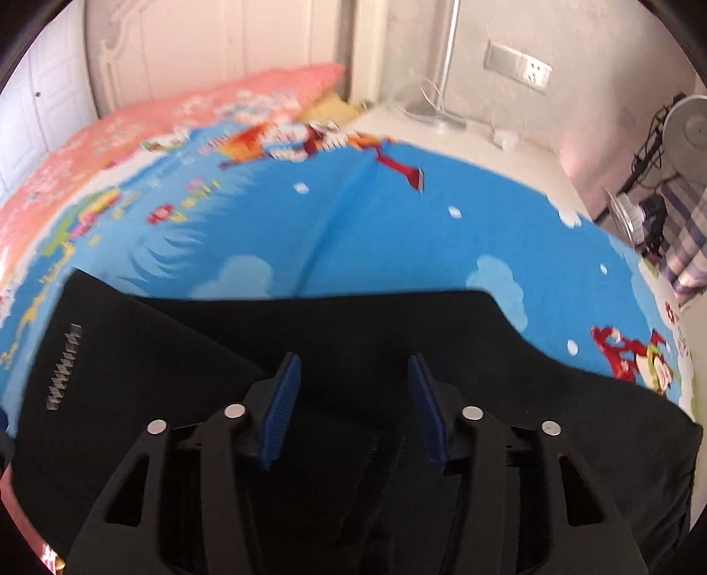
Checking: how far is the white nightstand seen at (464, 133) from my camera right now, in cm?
48.6
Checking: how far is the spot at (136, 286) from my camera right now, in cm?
17.5
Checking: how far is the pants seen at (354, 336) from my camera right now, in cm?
13.6
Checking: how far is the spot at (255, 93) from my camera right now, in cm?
43.2
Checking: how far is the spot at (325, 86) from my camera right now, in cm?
50.7
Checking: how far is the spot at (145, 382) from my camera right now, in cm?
9.4
